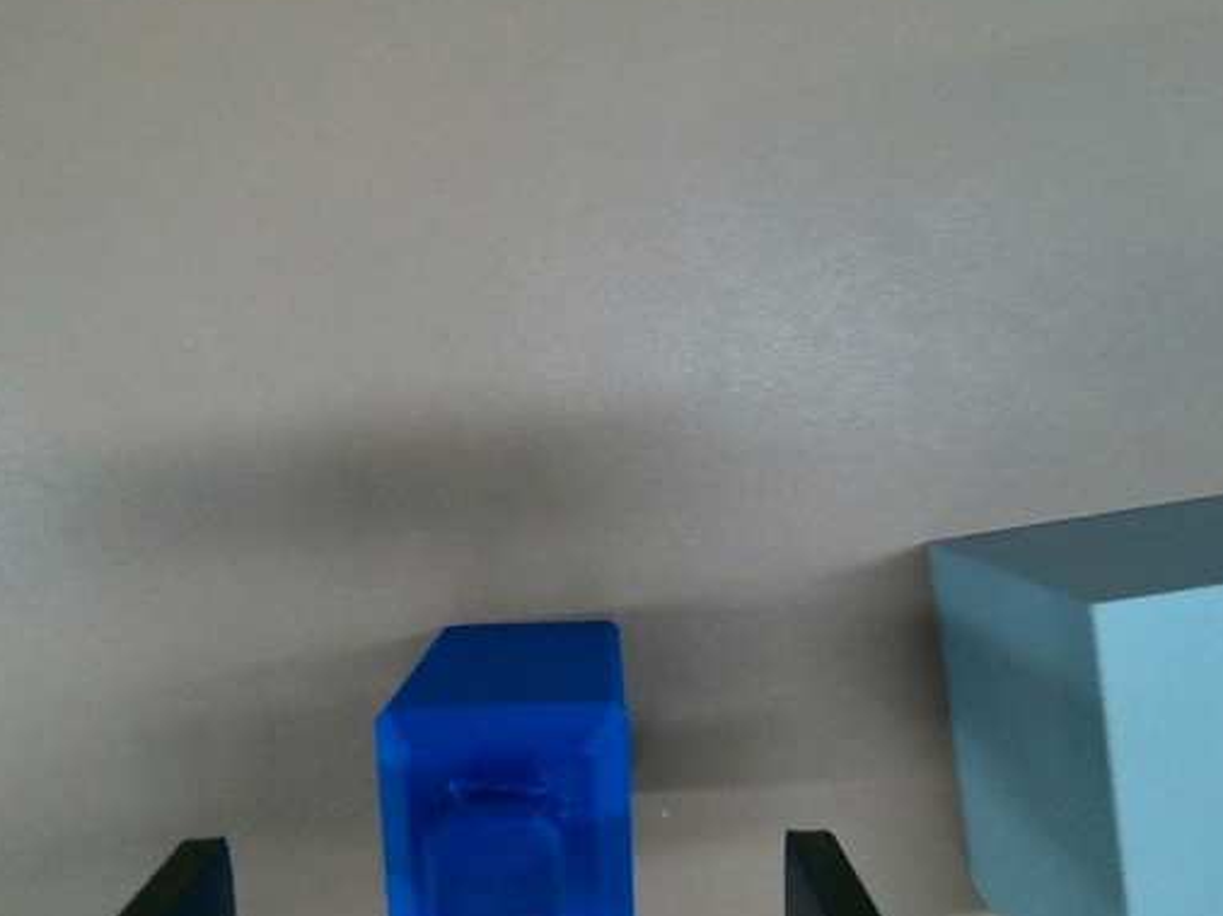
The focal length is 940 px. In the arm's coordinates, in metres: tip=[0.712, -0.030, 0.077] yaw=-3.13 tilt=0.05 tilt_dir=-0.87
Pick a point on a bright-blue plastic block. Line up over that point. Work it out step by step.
Bright-blue plastic block: at (503, 738)
Where the gripper would land: (519, 824)
Error right in the picture ≈ -0.003 m
Error up in the picture ≈ 0.013 m
Picture right, in the arm's axes = (cos(yaw), sin(yaw)) = (cos(-3.13), sin(-3.13)) = (-1.000, -0.012)
Picture up, in the arm's axes = (-sin(yaw), cos(yaw)) = (0.012, -1.000)
Move = error right * picture right + error up * picture up = -0.003 * (-1.000, -0.012) + 0.013 * (0.012, -1.000) = (0.003, -0.013) m
Target = tip + move = (0.712, -0.030) + (0.003, -0.013) = (0.715, -0.043) m
Distance to move = sqrt(0.003^2 + (-0.013)^2) = 0.013 m
Lined up before the move (within 0.02 m)? 0.013 < 0.02, so yes
